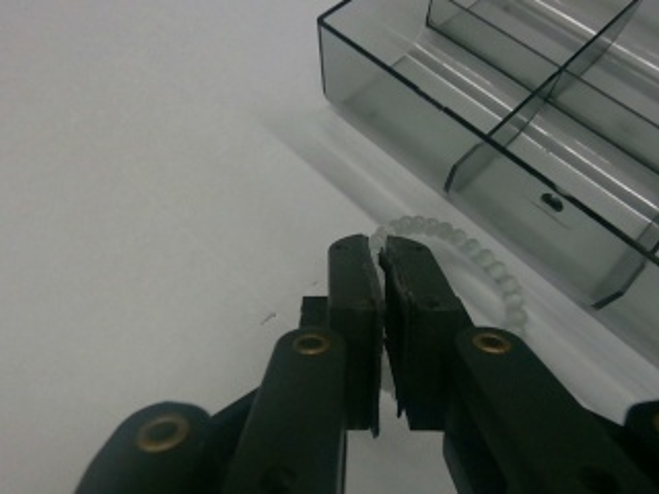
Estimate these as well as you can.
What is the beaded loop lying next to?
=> a divided container
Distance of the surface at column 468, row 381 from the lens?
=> 65 mm
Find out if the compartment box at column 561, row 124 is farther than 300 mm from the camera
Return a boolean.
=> false
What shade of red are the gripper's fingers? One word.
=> Black
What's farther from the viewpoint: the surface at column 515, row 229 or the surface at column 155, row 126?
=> the surface at column 155, row 126
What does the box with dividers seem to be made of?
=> clear plastic
